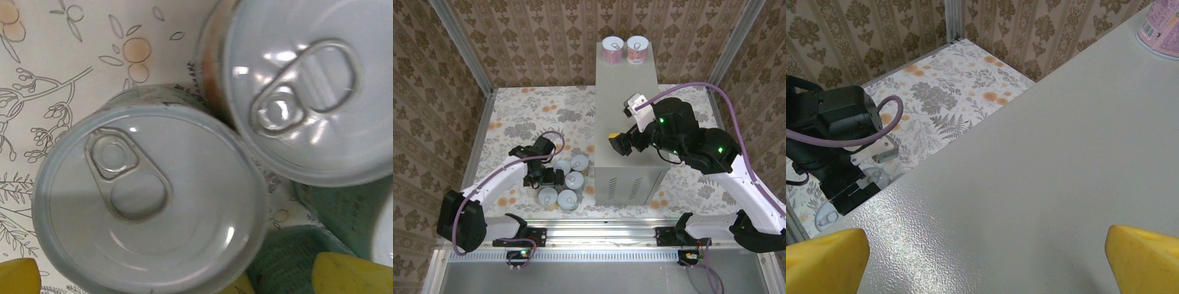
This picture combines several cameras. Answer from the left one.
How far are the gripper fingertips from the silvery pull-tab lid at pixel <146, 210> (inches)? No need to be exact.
1 in
